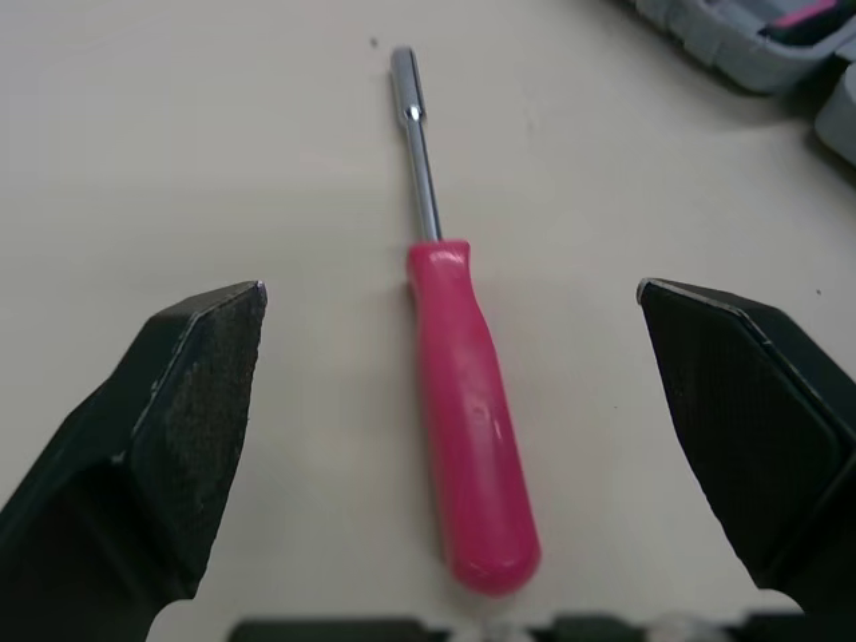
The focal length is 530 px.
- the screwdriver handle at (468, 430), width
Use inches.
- 0.8 inches
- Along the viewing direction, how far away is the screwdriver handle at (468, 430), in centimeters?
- 12.7 centimeters
